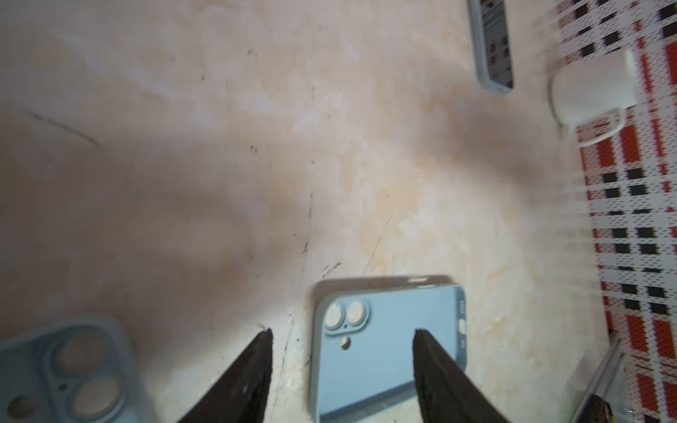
Measure the sideways offset of the case located at (388, 351) from the jaws. In cm, please. Leave out the unit. Positive means left.

-3.4

2 cm forward along the gripper axis — would that still leave it short of the case located at (388, 351)? Reply YES or NO.

YES

